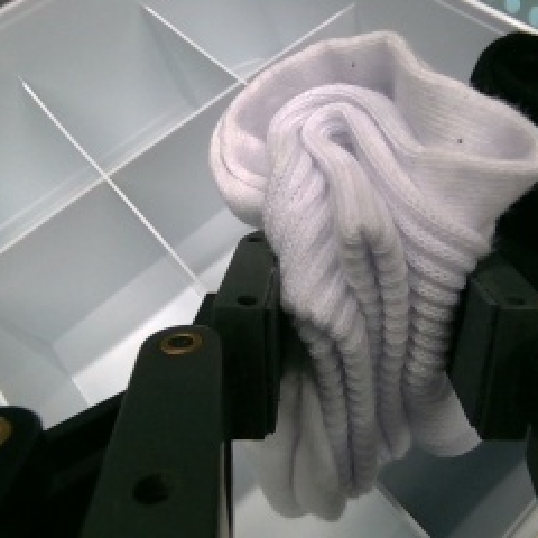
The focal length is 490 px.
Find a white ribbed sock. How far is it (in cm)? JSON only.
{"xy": [375, 162], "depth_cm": 8.9}
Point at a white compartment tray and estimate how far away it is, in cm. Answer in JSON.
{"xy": [48, 229], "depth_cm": 16.4}
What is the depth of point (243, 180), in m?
0.099
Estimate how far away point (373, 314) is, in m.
0.091
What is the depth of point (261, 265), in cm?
8.9
